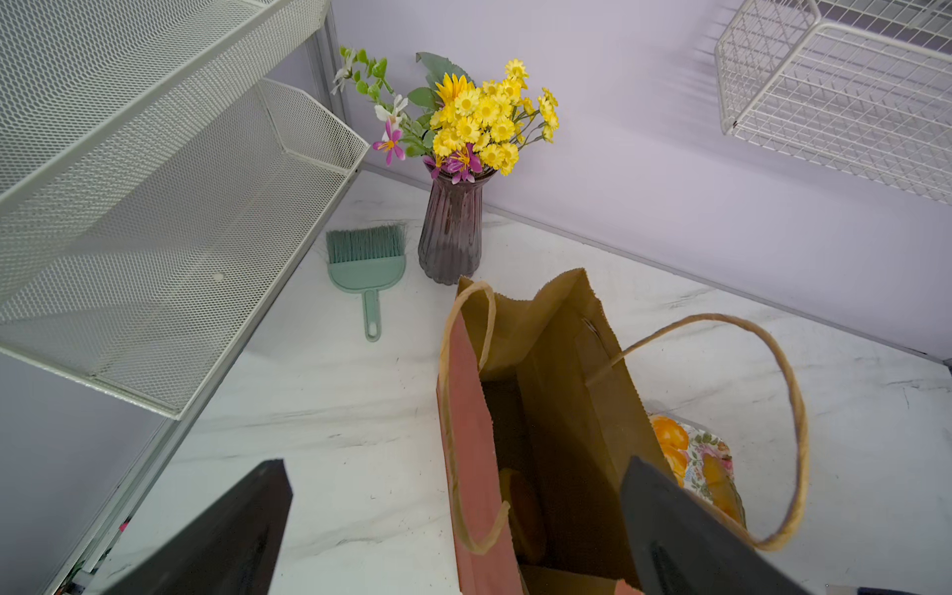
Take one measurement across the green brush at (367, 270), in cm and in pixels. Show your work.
True size: about 18.8 cm
Edges: (365, 229), (372, 341)
Apparent size = sqrt((372 - 365)^2 + (341 - 229)^2) = 112 px
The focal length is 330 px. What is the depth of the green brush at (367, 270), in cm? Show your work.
Distance from the camera = focal length * true size / apparent size = 330 * 18.8 / 112 = 55.4 cm
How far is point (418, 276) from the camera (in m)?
0.552
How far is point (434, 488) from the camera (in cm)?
41.0
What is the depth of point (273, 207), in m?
0.429
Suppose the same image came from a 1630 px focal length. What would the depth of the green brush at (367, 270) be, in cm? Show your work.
Distance from the camera = focal length * true size / apparent size = 1630 * 18.8 / 112 = 273.6 cm
